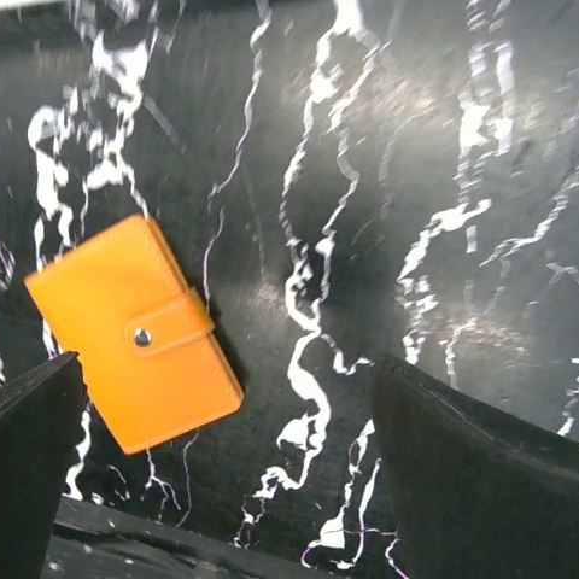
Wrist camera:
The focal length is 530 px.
How far the fingers are from the wallet?
[A] 115mm [B] 31mm [C] 60mm
Answer: [A]
